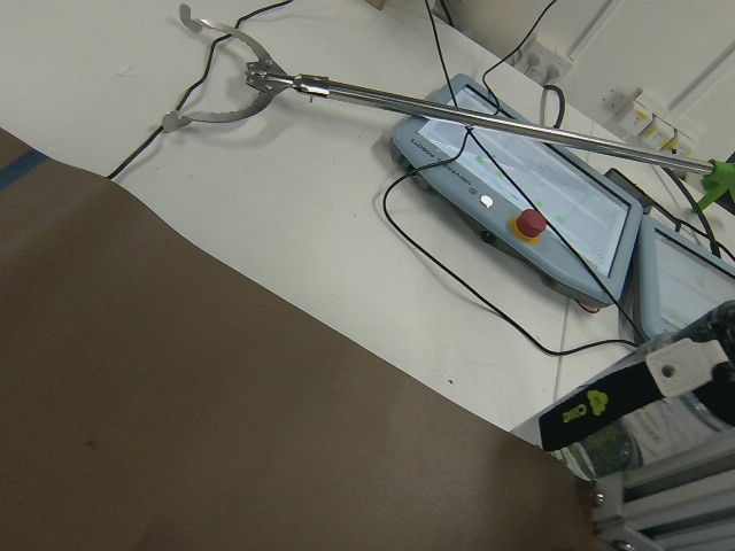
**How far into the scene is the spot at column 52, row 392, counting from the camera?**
About 23.2cm.

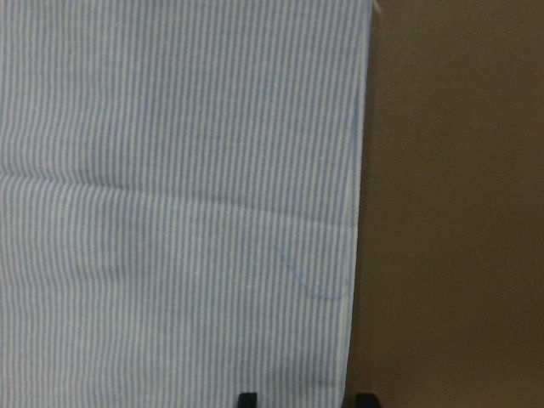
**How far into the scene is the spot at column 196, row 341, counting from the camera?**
About 15.6cm.

